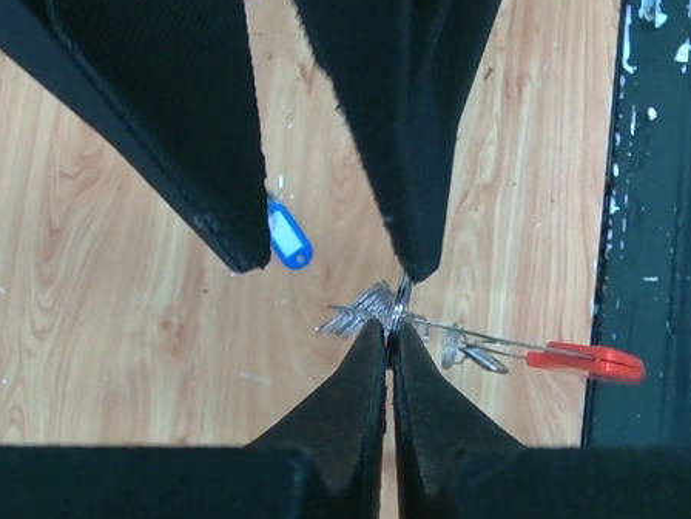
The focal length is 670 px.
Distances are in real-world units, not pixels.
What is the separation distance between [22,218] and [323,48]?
1.540ft

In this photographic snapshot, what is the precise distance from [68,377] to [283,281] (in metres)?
0.167

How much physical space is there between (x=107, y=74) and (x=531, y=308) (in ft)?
1.168

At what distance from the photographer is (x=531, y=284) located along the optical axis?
1.359ft

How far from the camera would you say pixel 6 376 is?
0.486m

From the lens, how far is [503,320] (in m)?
0.416

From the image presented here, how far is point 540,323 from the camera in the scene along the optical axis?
0.411 m

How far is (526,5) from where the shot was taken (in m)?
0.428

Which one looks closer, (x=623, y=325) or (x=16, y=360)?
(x=623, y=325)

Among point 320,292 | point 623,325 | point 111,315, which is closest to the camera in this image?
point 623,325

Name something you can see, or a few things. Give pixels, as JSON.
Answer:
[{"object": "keyring", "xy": [582, 362]}]

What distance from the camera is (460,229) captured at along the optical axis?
0.427 metres

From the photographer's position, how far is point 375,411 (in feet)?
0.306

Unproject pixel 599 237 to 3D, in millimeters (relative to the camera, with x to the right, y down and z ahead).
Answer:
(160, -14, 408)

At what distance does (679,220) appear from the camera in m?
0.398

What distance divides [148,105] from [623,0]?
15.96 inches

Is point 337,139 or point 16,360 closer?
point 337,139

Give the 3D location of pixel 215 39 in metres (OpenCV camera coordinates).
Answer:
(-0.022, -0.038, 0.116)
